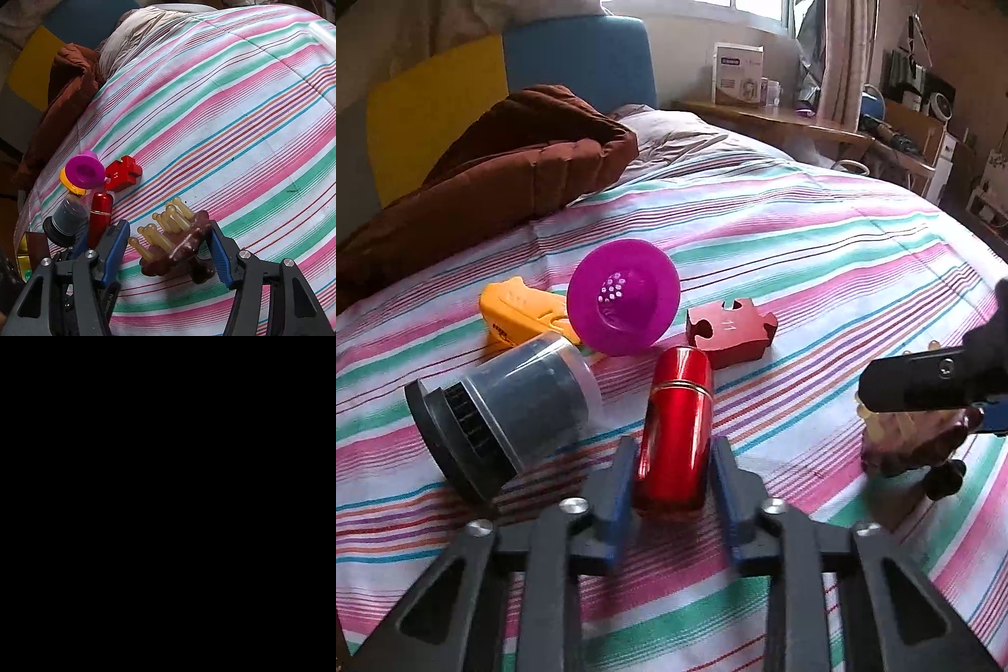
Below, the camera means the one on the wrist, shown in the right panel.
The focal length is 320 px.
estimated width of the glossy red metal cylinder at (676,430): 0.025 m
the glossy red metal cylinder at (676,430) distance to camera: 0.109 m
